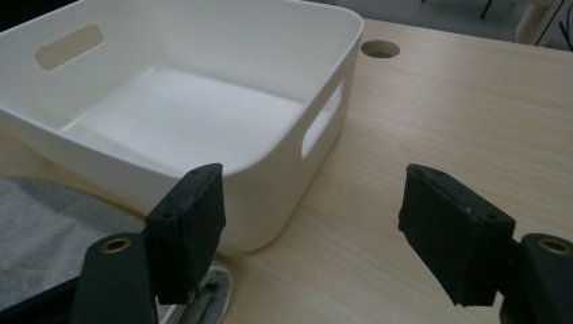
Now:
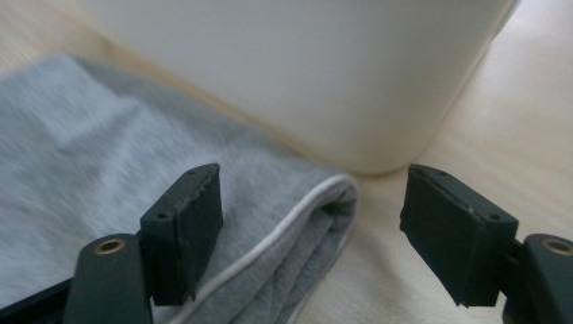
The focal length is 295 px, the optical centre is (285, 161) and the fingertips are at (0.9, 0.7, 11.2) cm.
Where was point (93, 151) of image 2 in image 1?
[36, 264]
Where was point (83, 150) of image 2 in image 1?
[27, 265]
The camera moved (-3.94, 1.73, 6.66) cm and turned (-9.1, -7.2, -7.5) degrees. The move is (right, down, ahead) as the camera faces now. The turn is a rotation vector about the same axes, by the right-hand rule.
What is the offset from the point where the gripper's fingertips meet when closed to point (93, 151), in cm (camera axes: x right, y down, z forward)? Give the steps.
Match in image 1: (36, 264)
Lens distortion: small
Without the rotation = (36, 264) rotated by (9.1, 7.2, 7.5) degrees = (93, 180)
Shift in y = 180 − 151 = 29 px
Pixels from centre = 180 − 161 = 19 px
Depth = (focal length × move down − pixels from centre × move ahead) / shift = (295 × 1.73 − 19 × 6.66) / 29 = (510.35 − 126.54) / 29 = 383.81 / 29 = 13.2 cm
Right of the camera = (x − centre x) × depth / focal length = (93 − 285) × 13.2 / 295 = -8.6 cm
Down from the camera = (y − centre y) × depth / focal length = (151 − 161) × 13.2 / 295 = -0.4 cm
From the fingertips = (right, down, depth) − fingertips = (-8.6, -0.4, 13.2) − (0.9, 0.7, 11.2) = (-9.5, -1.1, 2.0) cm
Would closing now pinch that exact spot? no
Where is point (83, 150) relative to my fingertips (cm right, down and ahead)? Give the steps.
Match in image 1: (27, 265)
Lens distortion: small
Without the rotation = (27, 265) rotated by (9.1, 7.2, 7.5) degrees = (86, 180)
Shift in y = 180 − 150 = 30 px
Pixels from centre = 180 − 161 = 19 px
Depth = (focal length × move down − pixels from centre × move ahead) / shift = (295 × 1.73 − 19 × 6.66) / 30 = (510.35 − 126.54) / 30 = 383.81 / 30 = 12.8 cm
Right of the camera = (x − centre x) × depth / focal length = (83 − 285) × 12.8 / 295 = -8.8 cm
Down from the camera = (y − centre y) × depth / focal length = (150 − 161) × 12.8 / 295 = -0.5 cm
From the fingertips = (right, down, depth) − fingertips = (-8.8, -0.5, 12.8) − (0.9, 0.7, 11.2) = (-9.7, -1.2, 1.6) cm
Would closing now pinch that exact spot? no
